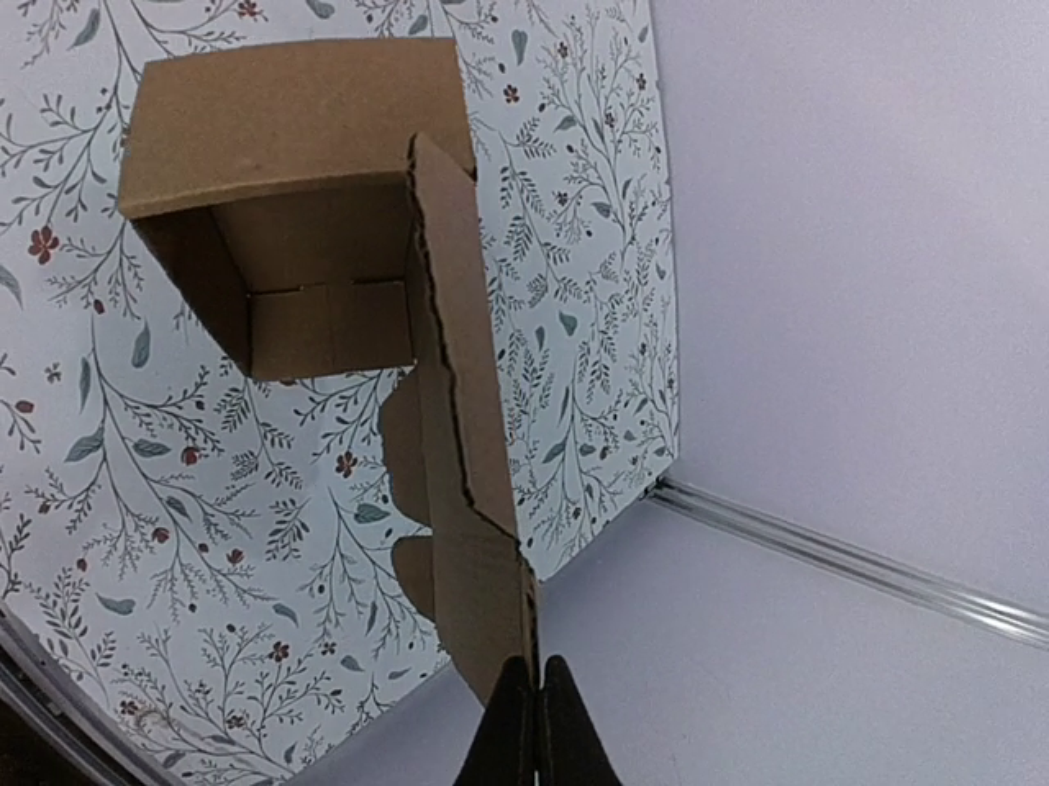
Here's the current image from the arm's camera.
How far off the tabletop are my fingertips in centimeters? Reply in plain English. The drop is 28.7 cm.
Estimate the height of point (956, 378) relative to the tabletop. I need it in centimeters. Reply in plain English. It's 34.3 cm up.
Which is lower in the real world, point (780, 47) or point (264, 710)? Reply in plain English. It's point (264, 710).
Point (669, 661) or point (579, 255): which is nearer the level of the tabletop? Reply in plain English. It's point (579, 255).
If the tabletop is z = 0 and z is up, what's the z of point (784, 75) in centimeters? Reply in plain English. It's 14.3 cm up.
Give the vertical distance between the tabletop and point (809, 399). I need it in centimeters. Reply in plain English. It's 17.8 cm up.
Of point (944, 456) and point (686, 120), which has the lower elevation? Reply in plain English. It's point (686, 120).
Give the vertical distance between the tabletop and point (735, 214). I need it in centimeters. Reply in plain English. It's 7.9 cm up.
